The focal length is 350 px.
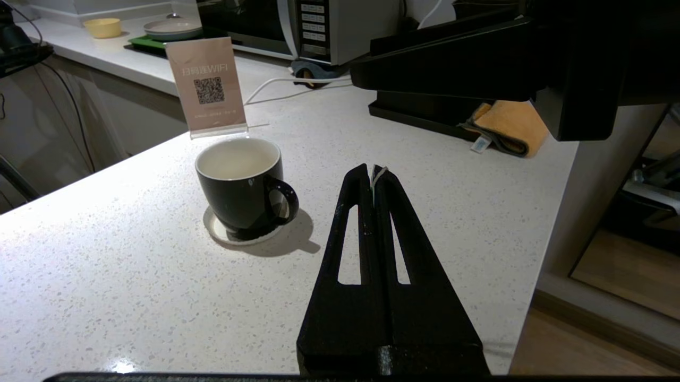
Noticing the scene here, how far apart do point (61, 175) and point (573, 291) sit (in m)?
2.056

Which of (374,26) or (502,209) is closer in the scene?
(502,209)

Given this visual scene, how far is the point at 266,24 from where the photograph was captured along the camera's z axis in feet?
2.823

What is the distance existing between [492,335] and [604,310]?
1116 mm

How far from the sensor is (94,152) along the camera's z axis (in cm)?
153.3

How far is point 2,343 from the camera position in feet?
1.005

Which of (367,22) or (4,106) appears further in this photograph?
(4,106)

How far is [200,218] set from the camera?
43.9 centimetres

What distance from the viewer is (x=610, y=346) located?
1.219 metres

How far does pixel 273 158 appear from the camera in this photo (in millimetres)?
391

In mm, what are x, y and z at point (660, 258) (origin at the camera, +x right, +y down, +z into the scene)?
(1362, 263, 1452)

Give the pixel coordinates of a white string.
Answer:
(379, 174)

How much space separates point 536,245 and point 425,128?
0.969 ft

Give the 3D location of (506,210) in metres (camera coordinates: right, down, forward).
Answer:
(0.216, 0.018, 0.449)

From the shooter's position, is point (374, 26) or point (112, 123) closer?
point (374, 26)

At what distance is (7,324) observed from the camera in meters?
0.320

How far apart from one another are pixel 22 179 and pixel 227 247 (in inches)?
41.70

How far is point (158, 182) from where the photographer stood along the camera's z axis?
0.499m
